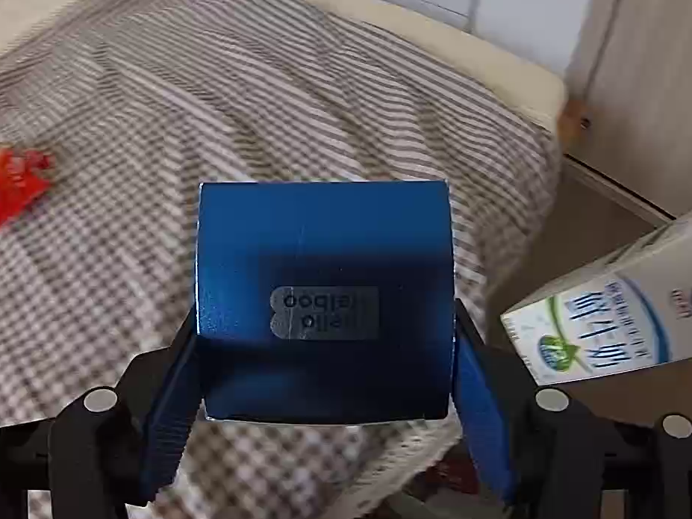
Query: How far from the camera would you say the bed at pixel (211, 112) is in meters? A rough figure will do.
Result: It's about 0.50 meters away.
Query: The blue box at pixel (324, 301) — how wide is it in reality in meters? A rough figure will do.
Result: 0.06 meters or so.
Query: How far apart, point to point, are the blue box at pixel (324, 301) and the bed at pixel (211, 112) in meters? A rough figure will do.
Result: The distance is about 0.44 meters.
